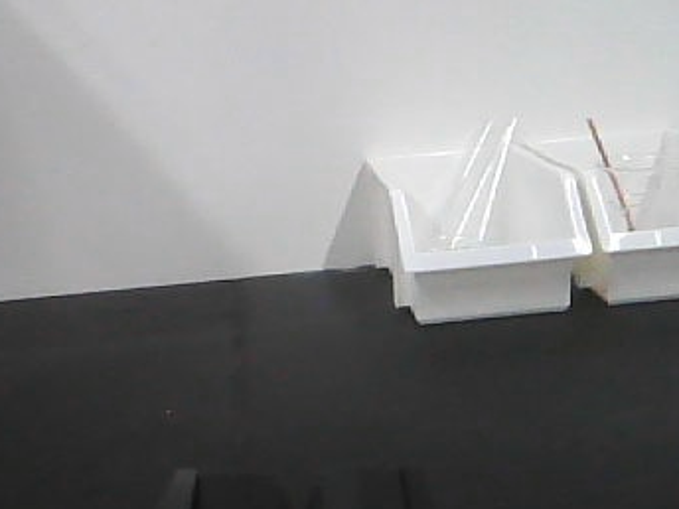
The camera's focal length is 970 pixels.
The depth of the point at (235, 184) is 986 mm.
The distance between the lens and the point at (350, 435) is 620 mm.
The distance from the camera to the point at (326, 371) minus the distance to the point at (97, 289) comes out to -270 mm.
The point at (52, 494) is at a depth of 574 mm.
